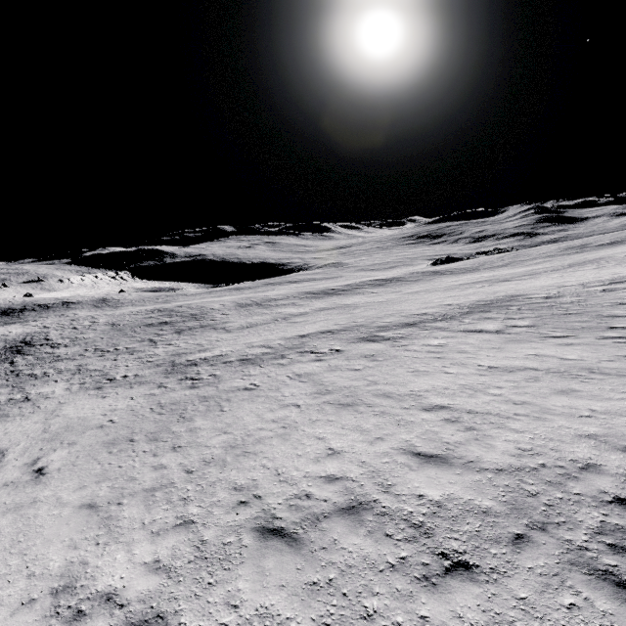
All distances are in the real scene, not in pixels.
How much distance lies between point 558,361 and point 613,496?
24.9 feet

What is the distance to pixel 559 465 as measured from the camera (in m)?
7.08

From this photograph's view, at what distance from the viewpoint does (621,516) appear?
564 centimetres

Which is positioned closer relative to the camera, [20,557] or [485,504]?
[485,504]

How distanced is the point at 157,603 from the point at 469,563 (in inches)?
213

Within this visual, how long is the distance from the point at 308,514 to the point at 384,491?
1799 mm

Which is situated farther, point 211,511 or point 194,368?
point 194,368

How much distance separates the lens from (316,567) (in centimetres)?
561

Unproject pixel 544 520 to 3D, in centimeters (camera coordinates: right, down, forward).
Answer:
(429, 385, 580)

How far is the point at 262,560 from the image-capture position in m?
5.95

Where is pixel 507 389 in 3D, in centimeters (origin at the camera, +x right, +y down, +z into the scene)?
(674, 267, 1087)

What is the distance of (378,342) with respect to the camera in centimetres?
1933

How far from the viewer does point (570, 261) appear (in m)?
41.2

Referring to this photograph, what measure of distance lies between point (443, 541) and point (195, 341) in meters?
29.6

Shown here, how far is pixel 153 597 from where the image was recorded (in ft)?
18.4

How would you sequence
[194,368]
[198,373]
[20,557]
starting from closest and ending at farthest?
1. [20,557]
2. [198,373]
3. [194,368]

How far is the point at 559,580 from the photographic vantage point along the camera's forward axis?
4.79 metres

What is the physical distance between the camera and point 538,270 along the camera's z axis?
39.3 metres

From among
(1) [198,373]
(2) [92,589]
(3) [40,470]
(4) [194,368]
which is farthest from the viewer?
(4) [194,368]

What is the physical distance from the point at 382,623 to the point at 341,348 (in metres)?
15.2

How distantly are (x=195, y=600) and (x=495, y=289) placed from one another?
33056 mm

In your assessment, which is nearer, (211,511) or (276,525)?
(276,525)

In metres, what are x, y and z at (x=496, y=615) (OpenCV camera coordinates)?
(2.62, 4.32, 4.46)
